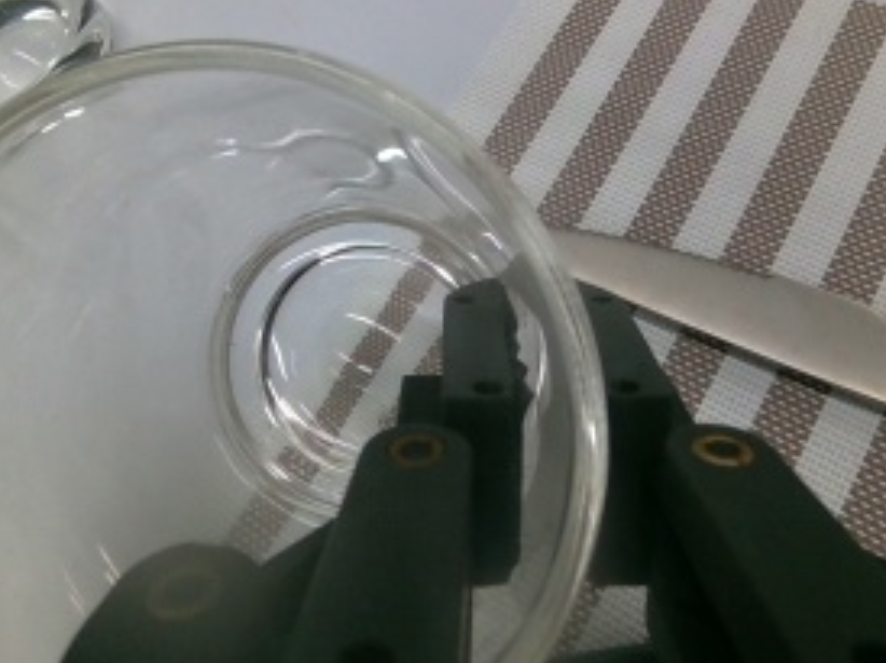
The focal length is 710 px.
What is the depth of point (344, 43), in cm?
21.1
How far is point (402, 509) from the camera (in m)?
0.064
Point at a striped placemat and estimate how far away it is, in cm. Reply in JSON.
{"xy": [725, 111], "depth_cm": 18.1}
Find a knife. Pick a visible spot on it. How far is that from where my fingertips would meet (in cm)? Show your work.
Where the fingertips would meet: at (519, 336), depth ≈ 11.2 cm
Knife: at (810, 331), depth ≈ 15.6 cm
Forward = object depth - fingertip depth = 15.6 - 11.2 = 4.4 cm
Right of the fingertips ≈ 6.8 cm
Down from the fingertips ≈ 0.2 cm
Straight-line distance = √(forward² + right² + down²) = √(4.4² + 6.8² + 0.2²) = 8.1 cm
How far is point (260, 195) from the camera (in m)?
0.174
